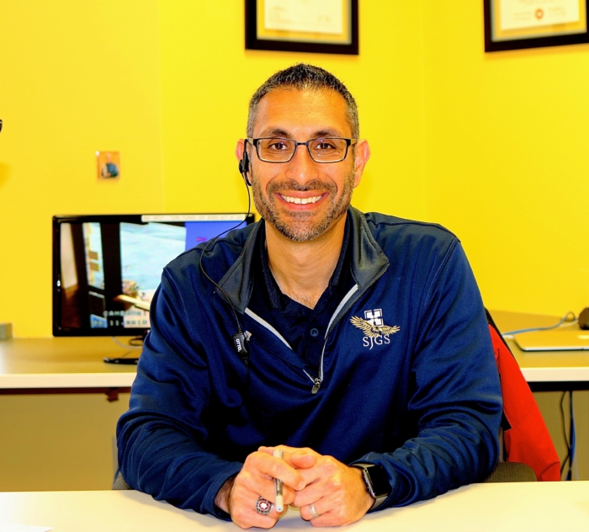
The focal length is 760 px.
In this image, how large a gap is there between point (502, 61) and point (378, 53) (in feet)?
1.59

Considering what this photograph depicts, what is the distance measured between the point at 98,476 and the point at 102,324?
0.71 metres

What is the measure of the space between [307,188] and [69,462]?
1.72 m

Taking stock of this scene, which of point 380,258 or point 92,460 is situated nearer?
point 380,258

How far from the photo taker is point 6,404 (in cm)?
278

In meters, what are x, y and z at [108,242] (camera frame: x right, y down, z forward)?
(-0.58, -0.07, 2.38)

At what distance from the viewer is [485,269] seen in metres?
2.96

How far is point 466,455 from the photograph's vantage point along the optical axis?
49.0 inches

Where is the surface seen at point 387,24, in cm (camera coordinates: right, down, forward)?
(37, -97, 306)

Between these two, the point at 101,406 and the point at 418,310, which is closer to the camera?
the point at 418,310

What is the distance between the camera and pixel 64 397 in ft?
9.13

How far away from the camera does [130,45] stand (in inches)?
109

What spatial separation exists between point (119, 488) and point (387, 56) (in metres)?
2.21

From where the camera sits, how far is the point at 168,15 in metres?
2.80

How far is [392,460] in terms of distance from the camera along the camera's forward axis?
1.19m

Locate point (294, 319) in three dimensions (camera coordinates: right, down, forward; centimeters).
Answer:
(0, 11, 154)

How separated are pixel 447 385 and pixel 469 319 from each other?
139 mm

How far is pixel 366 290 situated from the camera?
1.49 metres

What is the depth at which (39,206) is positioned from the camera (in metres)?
2.79

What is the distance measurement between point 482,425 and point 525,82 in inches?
73.6

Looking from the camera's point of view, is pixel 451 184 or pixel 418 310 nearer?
pixel 418 310
